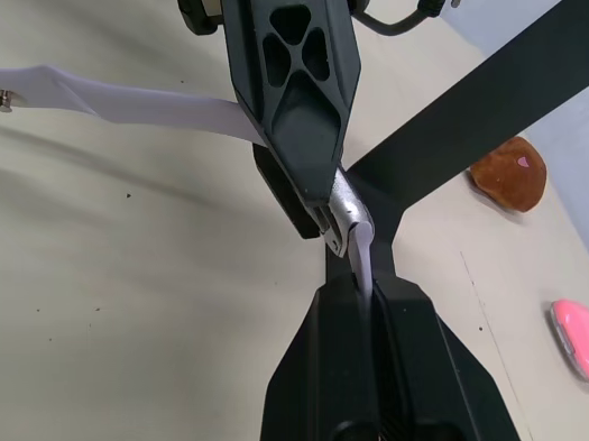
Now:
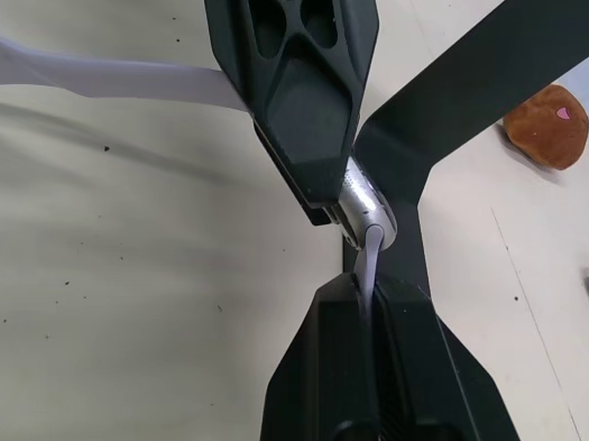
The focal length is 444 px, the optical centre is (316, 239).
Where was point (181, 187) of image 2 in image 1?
[189, 227]
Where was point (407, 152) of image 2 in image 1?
[383, 197]
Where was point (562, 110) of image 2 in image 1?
[522, 159]
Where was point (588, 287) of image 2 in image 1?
[548, 320]
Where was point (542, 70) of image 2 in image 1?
[495, 133]
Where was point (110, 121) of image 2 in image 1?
[131, 170]
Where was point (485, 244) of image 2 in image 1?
[453, 279]
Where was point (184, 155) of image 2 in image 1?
[192, 199]
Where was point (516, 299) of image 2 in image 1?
[481, 329]
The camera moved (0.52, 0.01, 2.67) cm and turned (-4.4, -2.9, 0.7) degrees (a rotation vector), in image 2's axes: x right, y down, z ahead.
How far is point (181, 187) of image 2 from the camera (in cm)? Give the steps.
Same point in image 1: (189, 227)
Lens distortion: small
With the camera's turn undone = (189, 227) rotated by (4.4, 2.9, -0.7) degrees = (212, 195)
Parallax in x = 212 − 181 = 31 px
Pixels from centre = 212 − 316 = -104 px
Depth = (focal length × move right − pixels from centre × move ahead) ÷ parallax = (444 × 0.52 − (-104) × 2.67) ÷ 31 = (230.88 − (-277.68)) ÷ 31 = 508.56 ÷ 31 = 16.4 cm
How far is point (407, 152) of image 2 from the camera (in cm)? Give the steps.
Same point in image 1: (383, 197)
Lens distortion: small
With the camera's turn undone = (383, 197) rotated by (4.4, 2.9, -0.7) degrees = (406, 161)
Parallax in y = 161 − 152 = 9 px, too small to triangulate
Depth by eye ≈ 22.8 cm
